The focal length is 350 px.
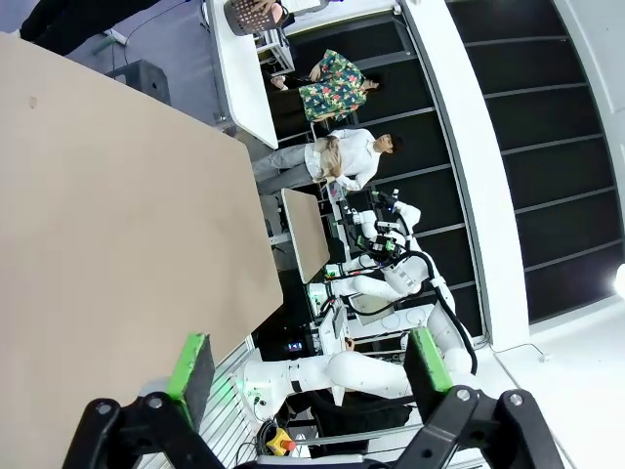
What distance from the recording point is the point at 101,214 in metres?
0.474

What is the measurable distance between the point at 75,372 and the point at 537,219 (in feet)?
16.561

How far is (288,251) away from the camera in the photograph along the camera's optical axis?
205.8 cm

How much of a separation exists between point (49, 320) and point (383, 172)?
15.618 ft

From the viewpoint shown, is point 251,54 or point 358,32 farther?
point 358,32

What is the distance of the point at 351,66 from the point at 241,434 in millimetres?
2897

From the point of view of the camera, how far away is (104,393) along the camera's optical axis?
39.2 centimetres

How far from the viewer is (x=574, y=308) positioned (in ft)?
13.442

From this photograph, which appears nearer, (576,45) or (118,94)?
(118,94)

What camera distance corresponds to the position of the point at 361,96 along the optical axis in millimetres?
2973

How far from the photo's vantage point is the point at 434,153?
4.617 metres

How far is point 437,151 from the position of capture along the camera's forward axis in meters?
4.601

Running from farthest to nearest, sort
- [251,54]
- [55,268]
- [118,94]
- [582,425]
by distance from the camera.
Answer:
[582,425], [251,54], [118,94], [55,268]

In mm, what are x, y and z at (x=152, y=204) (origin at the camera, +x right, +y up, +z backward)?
(-296, 67, -616)

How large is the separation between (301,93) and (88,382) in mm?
2955

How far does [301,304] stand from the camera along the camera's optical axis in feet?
6.720

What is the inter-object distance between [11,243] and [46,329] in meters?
0.110

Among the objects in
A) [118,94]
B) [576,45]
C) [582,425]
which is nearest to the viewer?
[118,94]

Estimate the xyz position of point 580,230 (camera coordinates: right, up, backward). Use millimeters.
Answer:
(3768, 144, -3963)

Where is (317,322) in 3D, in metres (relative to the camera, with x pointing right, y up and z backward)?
(0.038, -0.505, -2.132)

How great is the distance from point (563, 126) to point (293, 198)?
413.6 centimetres

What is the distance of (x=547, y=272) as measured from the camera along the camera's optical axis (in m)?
4.158
